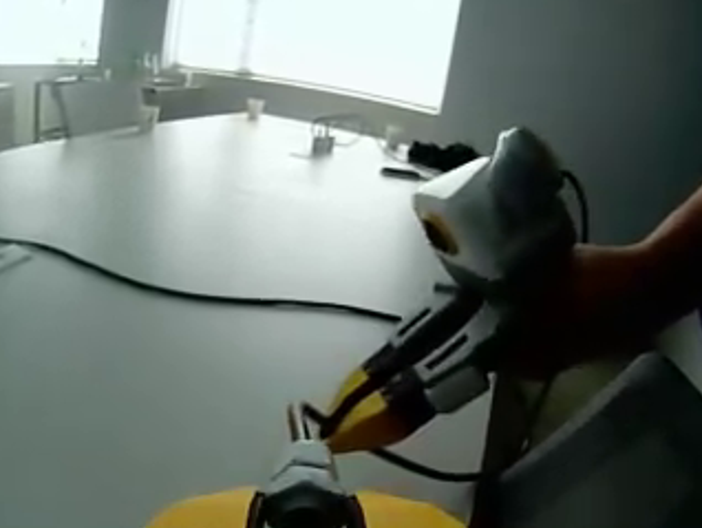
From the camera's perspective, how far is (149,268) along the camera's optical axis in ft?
1.82

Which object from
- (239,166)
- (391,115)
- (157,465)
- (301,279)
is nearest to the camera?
(157,465)

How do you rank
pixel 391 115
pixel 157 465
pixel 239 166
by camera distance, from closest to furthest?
1. pixel 157 465
2. pixel 239 166
3. pixel 391 115

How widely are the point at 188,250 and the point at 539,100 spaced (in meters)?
2.13

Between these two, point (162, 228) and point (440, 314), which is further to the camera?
point (162, 228)

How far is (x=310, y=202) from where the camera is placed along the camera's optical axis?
94.2 cm

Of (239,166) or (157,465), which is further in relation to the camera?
(239,166)

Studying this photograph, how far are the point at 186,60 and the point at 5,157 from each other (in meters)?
2.29

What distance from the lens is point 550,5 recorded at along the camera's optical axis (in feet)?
6.52

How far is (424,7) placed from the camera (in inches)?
90.26

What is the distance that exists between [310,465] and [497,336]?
14.2 cm

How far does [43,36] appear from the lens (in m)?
3.17

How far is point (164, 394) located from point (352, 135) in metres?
1.73

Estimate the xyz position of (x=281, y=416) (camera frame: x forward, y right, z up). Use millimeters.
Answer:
(371, -57, -127)

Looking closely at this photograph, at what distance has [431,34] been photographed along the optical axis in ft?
7.67

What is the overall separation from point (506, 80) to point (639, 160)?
2.648 feet

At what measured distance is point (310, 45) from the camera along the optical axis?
2588mm

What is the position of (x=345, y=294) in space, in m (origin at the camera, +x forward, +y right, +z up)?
(0.596, -0.007, -0.039)

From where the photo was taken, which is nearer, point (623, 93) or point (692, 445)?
point (692, 445)

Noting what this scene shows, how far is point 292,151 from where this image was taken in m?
1.41

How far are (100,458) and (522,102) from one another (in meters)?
2.42

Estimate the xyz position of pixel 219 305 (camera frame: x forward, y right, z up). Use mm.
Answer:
(509, -147, -47)

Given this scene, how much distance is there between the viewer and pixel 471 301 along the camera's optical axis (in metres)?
0.28
